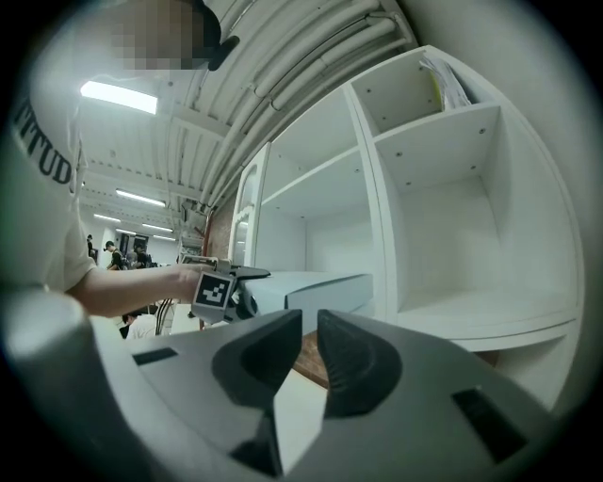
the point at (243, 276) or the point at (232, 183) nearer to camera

The point at (243, 276) is in front.

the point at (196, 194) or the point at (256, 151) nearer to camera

The point at (256, 151) is in front.

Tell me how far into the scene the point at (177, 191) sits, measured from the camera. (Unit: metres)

2.3 m.

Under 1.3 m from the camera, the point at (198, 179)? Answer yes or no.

No.

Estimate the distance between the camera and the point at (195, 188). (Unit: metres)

Its depth is about 2.6 m.

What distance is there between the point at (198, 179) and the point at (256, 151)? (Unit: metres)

roughly 1.9 m

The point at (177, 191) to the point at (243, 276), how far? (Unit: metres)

About 3.5 m.

